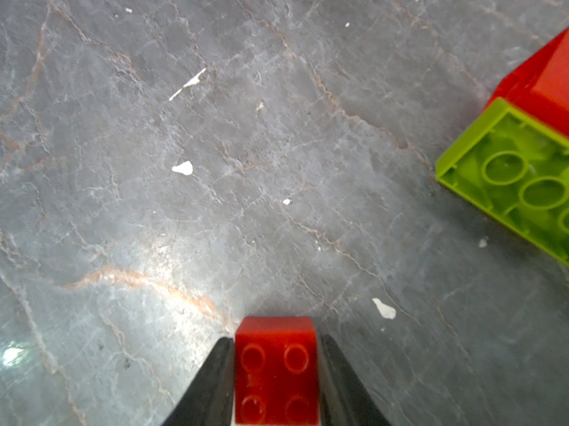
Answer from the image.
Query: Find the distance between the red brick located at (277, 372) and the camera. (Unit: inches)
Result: It's about 3.5 inches away.
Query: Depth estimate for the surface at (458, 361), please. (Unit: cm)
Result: 10.8 centimetres or so.
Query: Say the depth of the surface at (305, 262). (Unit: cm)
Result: Estimated at 11.5 centimetres.
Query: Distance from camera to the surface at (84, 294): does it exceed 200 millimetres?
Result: no
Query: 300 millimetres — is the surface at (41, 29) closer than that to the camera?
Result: yes
